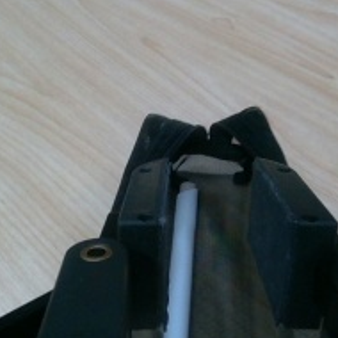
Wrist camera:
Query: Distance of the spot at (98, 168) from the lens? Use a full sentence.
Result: The camera is separated from the spot at (98, 168) by 25.9 centimeters.
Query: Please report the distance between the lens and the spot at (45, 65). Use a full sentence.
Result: The camera sees the spot at (45, 65) at a depth of 31.7 centimeters.
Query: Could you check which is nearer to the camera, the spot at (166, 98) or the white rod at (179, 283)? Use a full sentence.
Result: Of the spot at (166, 98) and the white rod at (179, 283), the camera is closer to the white rod at (179, 283).
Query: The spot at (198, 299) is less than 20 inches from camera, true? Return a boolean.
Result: True
